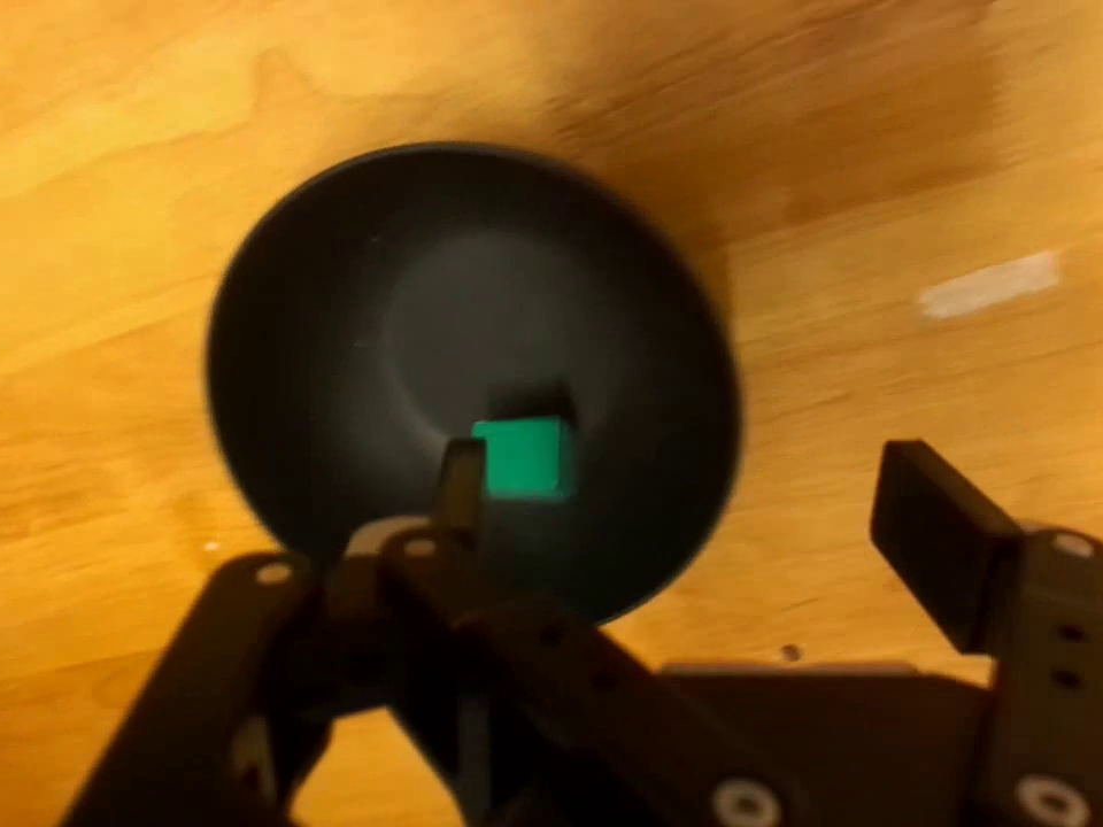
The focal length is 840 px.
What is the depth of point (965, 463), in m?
0.306
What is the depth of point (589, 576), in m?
0.307
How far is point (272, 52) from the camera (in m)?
0.287
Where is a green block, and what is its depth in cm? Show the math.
Location: (527, 458)
Endpoints: (520, 418), (525, 500)
Apparent size = √((525 − 520)² + (500 − 418)²) = 82 px
Real size ≈ 3.2 cm
Distance = focal length × real size / apparent size = 840 × 3.2 / 82 = 32.8 cm
